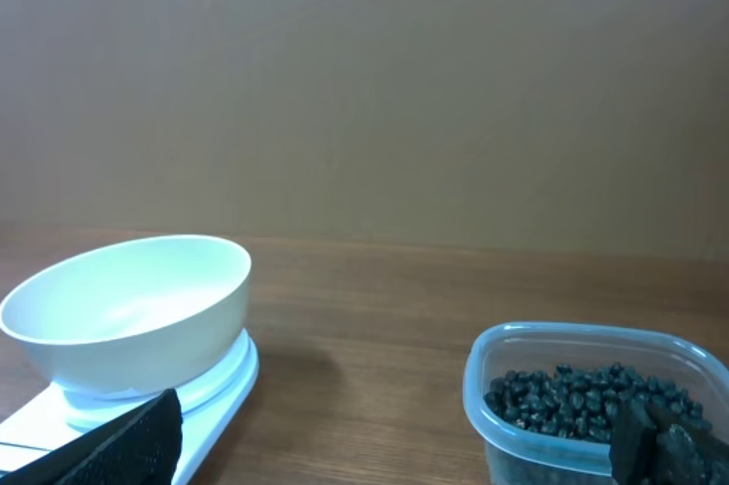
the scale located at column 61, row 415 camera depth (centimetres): 32.6
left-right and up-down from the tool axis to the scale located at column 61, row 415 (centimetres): left: 24.7 / down: 17.0
